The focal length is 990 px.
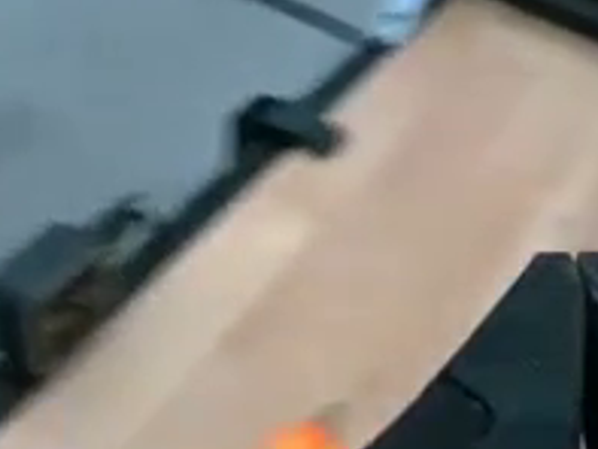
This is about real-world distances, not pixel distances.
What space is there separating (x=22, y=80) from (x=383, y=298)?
151.4cm

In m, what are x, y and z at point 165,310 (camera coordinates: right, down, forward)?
(-0.057, 0.038, 0.467)

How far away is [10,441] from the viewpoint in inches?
16.32

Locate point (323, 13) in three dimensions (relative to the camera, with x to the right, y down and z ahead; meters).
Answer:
(0.060, -0.474, 2.190)

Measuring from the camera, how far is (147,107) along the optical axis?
6.102 feet

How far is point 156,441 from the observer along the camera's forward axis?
16.54 inches

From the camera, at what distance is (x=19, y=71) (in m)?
1.89

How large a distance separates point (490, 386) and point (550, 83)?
0.60m

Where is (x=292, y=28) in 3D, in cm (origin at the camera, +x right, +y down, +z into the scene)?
(-0.7, -42.3, 211.6)

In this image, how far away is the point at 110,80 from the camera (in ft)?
6.26

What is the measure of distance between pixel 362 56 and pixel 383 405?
10.68 inches

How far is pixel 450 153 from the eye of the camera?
576 millimetres

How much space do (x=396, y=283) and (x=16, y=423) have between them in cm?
18.1

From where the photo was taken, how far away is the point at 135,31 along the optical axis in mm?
2036

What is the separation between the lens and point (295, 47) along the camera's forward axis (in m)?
2.07

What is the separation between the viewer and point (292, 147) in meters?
0.56

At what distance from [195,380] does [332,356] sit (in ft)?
0.20

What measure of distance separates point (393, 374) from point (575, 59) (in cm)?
32.2
